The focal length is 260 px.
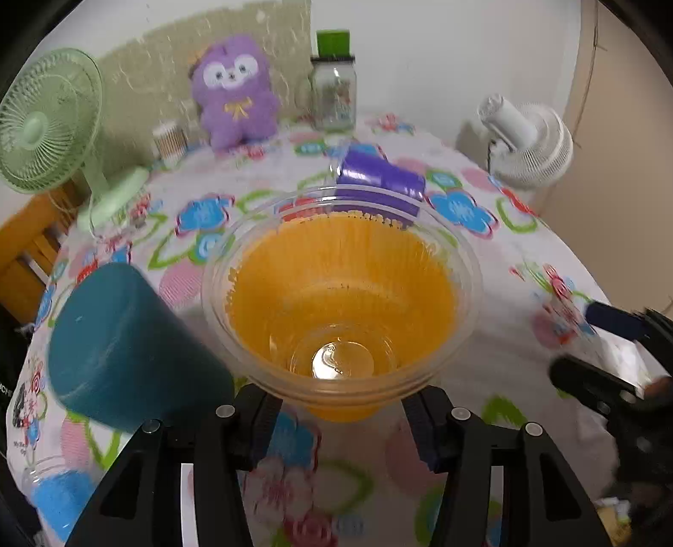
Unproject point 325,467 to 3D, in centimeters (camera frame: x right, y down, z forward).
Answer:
(-0.7, 10.6, 11.6)

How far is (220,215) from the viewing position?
259 mm

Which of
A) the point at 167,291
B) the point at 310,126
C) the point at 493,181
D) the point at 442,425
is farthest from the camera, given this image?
the point at 310,126

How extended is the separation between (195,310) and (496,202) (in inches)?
13.40

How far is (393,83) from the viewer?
484mm

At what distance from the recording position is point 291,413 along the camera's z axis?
0.14 m

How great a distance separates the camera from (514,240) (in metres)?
0.23

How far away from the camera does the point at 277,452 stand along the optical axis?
122 mm

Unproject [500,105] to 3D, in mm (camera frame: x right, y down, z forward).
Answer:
(378, -403, 429)

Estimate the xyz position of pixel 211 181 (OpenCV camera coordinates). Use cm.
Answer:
(-17.0, -12.8, 31.4)

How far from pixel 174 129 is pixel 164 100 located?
7.7 centimetres

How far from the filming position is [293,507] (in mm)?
100

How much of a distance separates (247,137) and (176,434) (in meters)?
0.44

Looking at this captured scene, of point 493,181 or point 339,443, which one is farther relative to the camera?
point 493,181

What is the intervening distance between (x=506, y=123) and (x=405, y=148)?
1.190 ft

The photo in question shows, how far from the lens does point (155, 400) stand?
0.07 meters

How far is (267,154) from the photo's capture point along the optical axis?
35.2 cm

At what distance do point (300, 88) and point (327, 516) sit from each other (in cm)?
61.4

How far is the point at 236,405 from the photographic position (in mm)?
77

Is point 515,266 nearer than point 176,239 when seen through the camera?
Yes

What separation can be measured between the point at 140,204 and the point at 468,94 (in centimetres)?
81.1

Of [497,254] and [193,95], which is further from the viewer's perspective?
[193,95]

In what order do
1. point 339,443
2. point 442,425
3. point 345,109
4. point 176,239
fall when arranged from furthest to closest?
1. point 345,109
2. point 176,239
3. point 339,443
4. point 442,425
